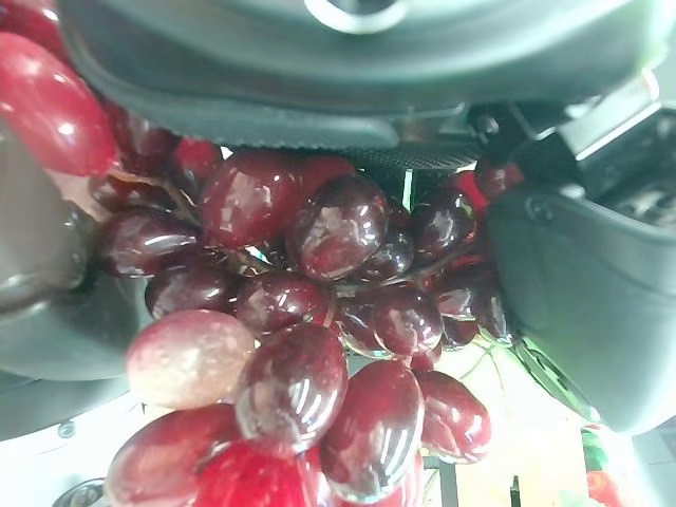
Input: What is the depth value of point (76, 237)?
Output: It's about 3.1 in away.
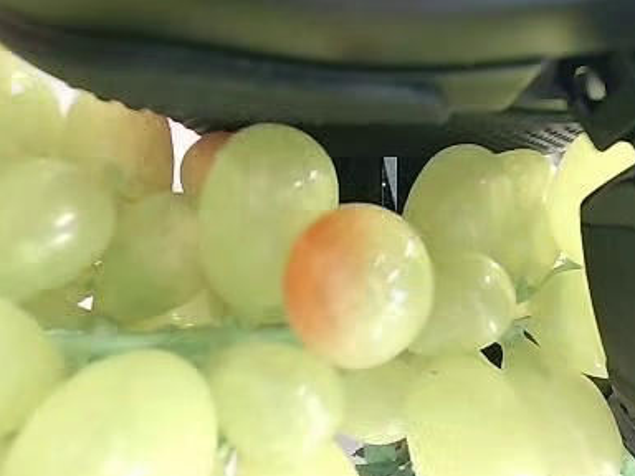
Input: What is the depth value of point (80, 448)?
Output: It's about 2.5 in away.
